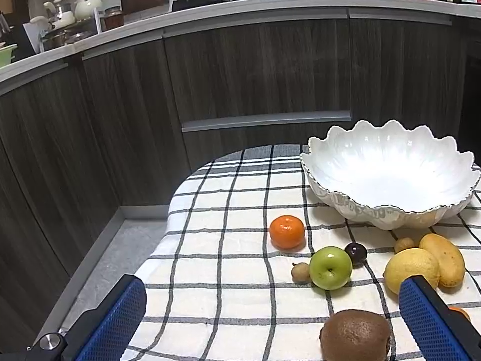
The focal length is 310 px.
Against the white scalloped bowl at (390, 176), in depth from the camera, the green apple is closer.
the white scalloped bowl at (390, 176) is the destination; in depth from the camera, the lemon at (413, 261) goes farther
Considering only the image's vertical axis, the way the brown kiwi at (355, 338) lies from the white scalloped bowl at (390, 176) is down.
